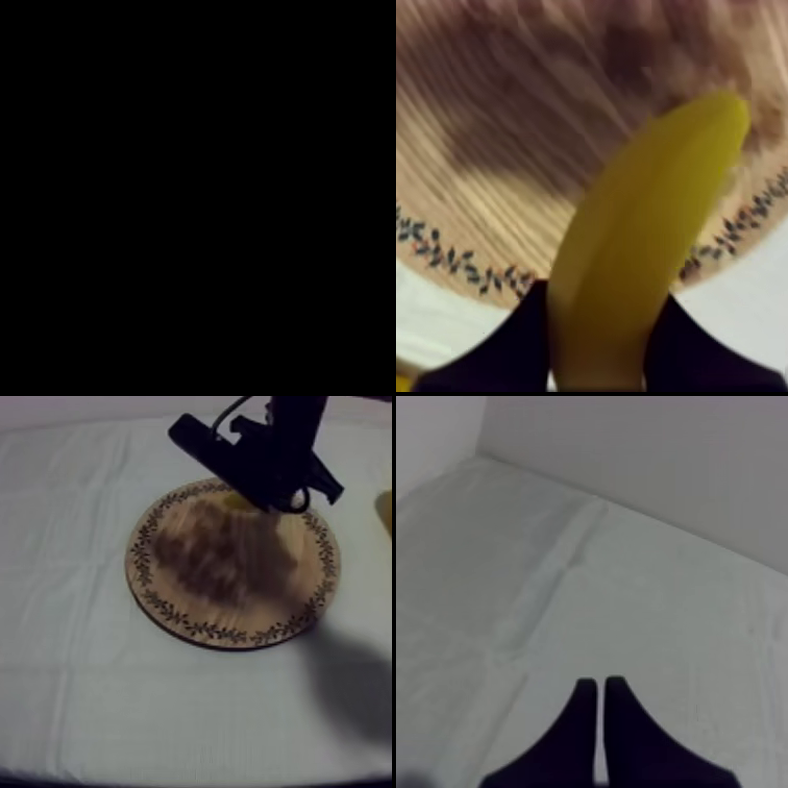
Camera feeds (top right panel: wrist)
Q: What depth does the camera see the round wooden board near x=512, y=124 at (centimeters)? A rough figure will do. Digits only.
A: 19
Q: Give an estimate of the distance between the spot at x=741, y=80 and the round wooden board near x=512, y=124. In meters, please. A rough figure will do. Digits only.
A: 0.12
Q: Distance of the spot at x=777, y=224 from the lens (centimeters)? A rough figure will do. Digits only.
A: 24
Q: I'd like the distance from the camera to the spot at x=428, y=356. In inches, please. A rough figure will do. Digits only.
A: 11
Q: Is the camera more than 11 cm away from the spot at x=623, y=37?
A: Yes
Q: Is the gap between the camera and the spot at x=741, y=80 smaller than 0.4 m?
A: Yes
